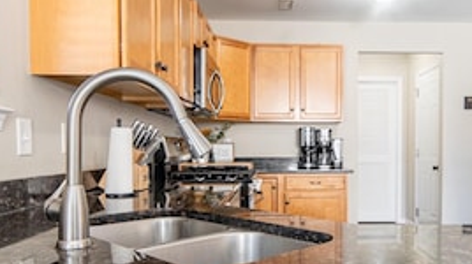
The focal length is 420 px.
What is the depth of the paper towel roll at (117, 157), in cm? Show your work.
Edges: (119, 126), (119, 197)
Real size ~ 29.4 cm
Size in pixels = 197 - 126 = 71 px
Depth = focal length * real size / size in pixels = 420 * 29.4 / 71 = 173.9 cm
